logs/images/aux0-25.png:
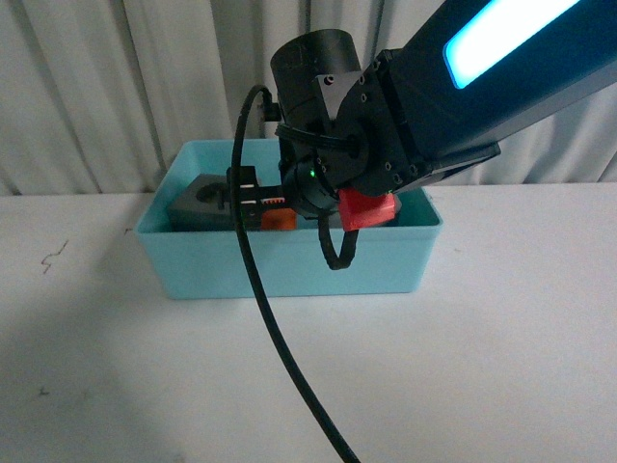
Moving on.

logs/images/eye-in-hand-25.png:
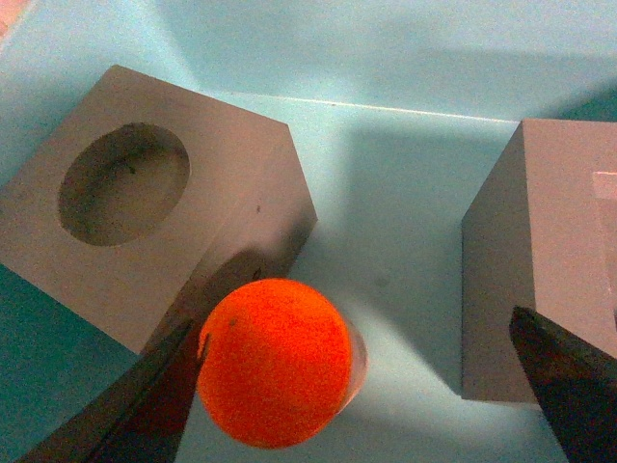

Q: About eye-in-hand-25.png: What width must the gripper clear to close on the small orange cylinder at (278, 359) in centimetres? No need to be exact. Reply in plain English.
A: It measures about 5 cm.
